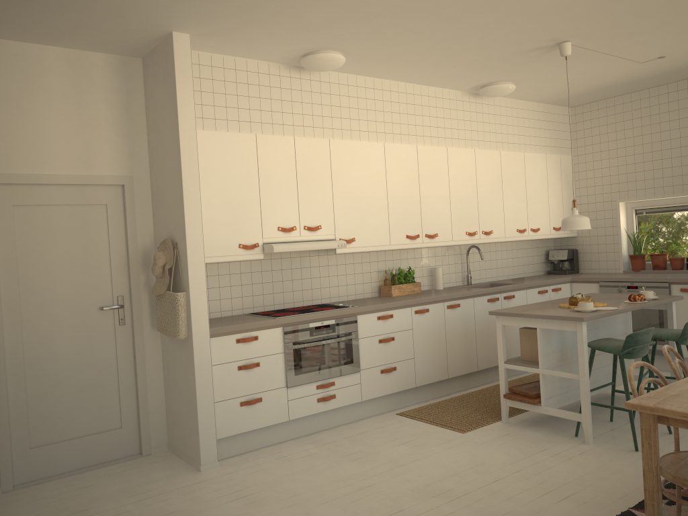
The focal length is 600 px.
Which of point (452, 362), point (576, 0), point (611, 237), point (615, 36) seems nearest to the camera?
point (576, 0)

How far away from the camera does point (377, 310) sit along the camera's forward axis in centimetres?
494

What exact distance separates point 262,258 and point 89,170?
1367 millimetres

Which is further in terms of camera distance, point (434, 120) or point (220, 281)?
point (434, 120)

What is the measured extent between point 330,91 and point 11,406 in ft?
10.8

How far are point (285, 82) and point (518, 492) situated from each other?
3359 mm

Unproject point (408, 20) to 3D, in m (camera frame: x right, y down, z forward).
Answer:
(0.43, -1.55, 3.96)

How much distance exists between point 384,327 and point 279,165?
1.58 meters

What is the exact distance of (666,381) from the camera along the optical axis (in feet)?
9.00

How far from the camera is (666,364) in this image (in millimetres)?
5853

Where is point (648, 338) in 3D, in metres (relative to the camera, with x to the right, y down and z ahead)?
(2.05, 0.57, 4.00)

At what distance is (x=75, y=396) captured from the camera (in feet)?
13.4

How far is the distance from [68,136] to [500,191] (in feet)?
13.6

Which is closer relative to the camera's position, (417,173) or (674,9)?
(674,9)

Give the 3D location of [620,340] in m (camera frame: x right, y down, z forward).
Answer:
(1.92, 0.61, 4.15)

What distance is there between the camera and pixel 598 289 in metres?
6.33

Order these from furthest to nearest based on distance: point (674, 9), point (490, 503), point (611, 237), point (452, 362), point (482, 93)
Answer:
1. point (611, 237)
2. point (482, 93)
3. point (452, 362)
4. point (674, 9)
5. point (490, 503)

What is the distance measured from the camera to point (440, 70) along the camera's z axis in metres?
5.19

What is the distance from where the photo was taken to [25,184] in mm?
3927

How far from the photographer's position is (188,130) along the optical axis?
3939 millimetres

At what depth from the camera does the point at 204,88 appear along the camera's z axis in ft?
14.2

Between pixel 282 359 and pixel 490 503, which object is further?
pixel 282 359

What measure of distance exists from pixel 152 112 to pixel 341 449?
108 inches
